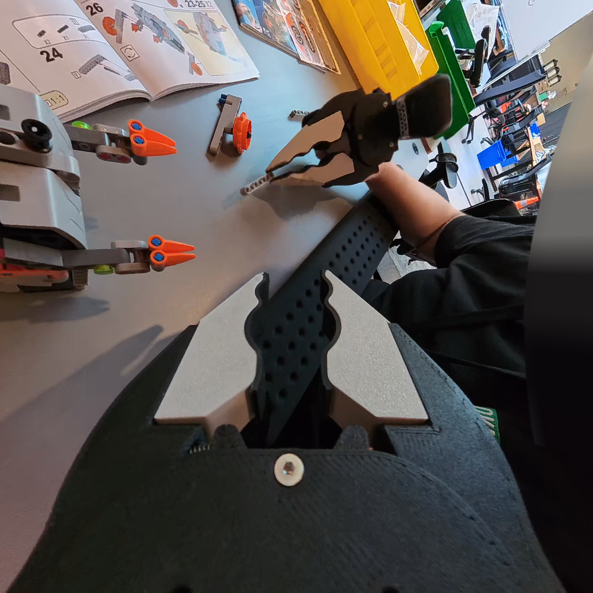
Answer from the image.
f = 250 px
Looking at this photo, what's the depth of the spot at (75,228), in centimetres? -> About 10.8 centimetres from the camera.
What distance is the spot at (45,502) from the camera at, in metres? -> I'd estimate 0.153 metres.
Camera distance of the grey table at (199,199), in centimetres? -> That's 25.6 centimetres.
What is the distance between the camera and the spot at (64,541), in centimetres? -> Looks like 4.5 centimetres.
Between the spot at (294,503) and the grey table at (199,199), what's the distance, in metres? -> I'd say 0.271 metres.
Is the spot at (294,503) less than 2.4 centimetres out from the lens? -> no
